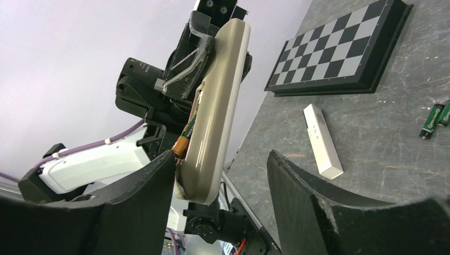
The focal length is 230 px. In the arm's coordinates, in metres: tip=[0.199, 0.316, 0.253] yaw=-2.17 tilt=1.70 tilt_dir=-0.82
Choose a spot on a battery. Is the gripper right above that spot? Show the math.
Battery: at (429, 128)
Where the gripper would land: (221, 154)
Error right in the picture ≈ 0.078 m
Error up in the picture ≈ 0.102 m
Picture right, in the arm's axes = (cos(yaw), sin(yaw)) = (cos(-2.17), sin(-2.17)) = (-0.564, -0.826)
Picture up, in the arm's axes = (-sin(yaw), cos(yaw)) = (0.826, -0.564)
Move = error right × picture right + error up × picture up = 0.078 × (-0.564, -0.826) + 0.102 × (0.826, -0.564) = (0.040, -0.122) m
Goal = tip + move = (0.199, 0.316) + (0.040, -0.122) = (0.239, 0.194) m
Length of the move = √(0.040² + (-0.122)²) = 0.128 m
Lined up (within 0.02 m)? 0.128 ≥ 0.02, so no
